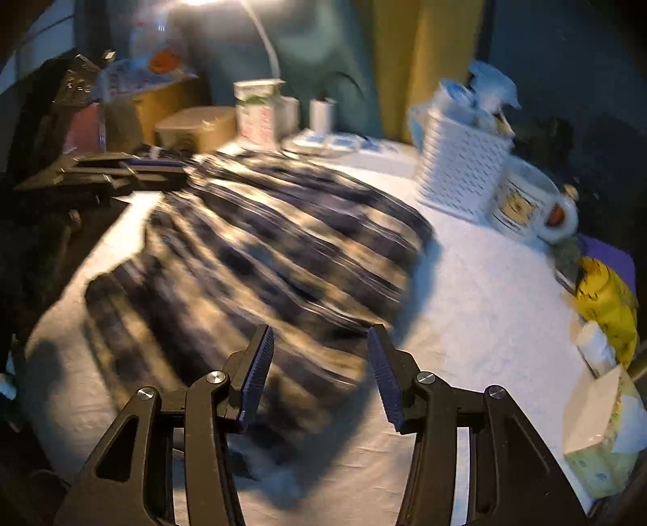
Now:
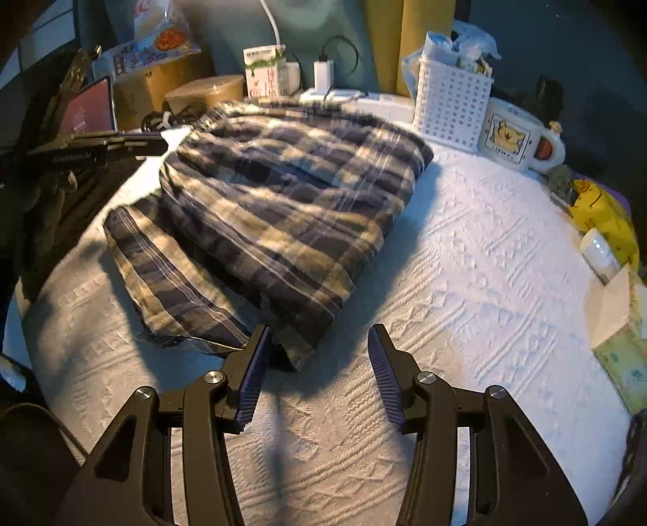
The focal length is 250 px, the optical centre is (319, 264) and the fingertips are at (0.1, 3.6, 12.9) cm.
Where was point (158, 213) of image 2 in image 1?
[137, 288]
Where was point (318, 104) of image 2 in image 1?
[312, 171]
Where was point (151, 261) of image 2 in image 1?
[129, 354]
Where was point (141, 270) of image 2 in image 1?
[120, 365]
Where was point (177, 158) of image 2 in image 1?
[159, 217]
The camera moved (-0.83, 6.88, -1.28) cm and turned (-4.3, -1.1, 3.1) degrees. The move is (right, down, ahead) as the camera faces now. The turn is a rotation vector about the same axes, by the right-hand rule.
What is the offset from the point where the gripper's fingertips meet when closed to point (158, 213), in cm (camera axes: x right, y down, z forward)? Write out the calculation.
In image 1: (137, 288)
Lens distortion: too large to triangulate
Estimated depth ≈ 20.2 cm
Right of the camera ≈ -15.6 cm
Down from the camera ≈ -4.9 cm
Offset = (right, down, depth) - fingertips = (-15.6, -4.9, 20.2) - (0.1, 3.6, 12.9) = (-15.7, -8.5, 7.3) cm
Between the fingers? no
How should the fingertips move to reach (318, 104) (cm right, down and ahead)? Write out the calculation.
In image 1: (312, 171)
Lens distortion: too large to triangulate
Estimated depth ≈ 23.4 cm
Right of the camera ≈ 0.0 cm
Down from the camera ≈ -17.5 cm
Offset = (right, down, depth) - fingertips = (0.0, -17.5, 23.4) - (0.1, 3.6, 12.9) = (-0.1, -21.1, 10.5) cm
Between the fingers? no
